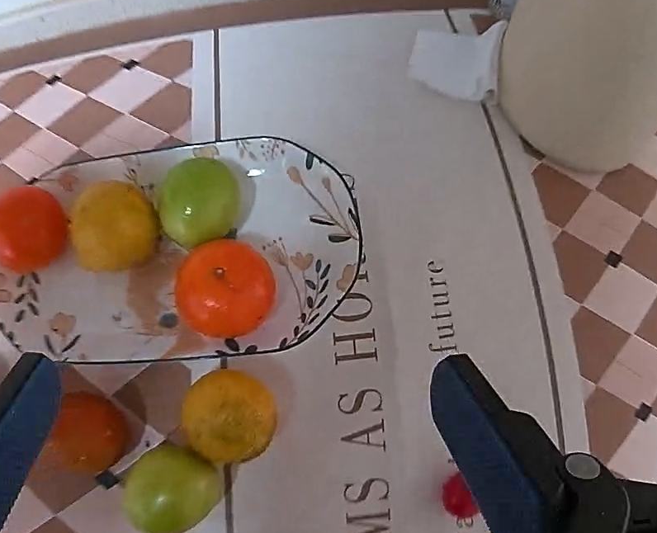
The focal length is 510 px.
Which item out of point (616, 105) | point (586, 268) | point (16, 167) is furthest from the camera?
point (16, 167)

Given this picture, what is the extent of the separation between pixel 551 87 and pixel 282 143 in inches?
8.03

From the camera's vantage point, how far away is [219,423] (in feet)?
0.884

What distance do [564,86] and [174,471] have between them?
357 millimetres

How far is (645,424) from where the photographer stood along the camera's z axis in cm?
31.3

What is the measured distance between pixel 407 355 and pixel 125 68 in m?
0.351

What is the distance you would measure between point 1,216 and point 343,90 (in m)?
0.286

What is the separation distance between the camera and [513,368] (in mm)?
330

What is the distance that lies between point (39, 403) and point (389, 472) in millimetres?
260

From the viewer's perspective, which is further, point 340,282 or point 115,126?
point 115,126

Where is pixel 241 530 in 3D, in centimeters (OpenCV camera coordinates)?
(-4.9, 17.0, 29.3)

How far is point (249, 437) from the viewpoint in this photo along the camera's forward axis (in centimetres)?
27.0

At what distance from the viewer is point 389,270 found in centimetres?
35.4

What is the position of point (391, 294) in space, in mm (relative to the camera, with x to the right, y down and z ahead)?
(43, 20, 348)

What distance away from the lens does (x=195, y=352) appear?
12.12 inches

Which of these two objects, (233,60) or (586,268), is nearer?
(586,268)

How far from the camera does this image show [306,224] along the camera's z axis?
35.4 cm

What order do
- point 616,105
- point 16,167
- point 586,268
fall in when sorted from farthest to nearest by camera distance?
point 16,167 → point 586,268 → point 616,105

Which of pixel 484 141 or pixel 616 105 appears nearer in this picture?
pixel 616 105

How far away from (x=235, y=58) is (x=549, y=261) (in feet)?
1.025

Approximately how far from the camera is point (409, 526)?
29.5cm

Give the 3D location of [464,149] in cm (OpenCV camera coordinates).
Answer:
(11.0, -9.0, 38.8)

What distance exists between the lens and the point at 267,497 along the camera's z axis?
0.988ft
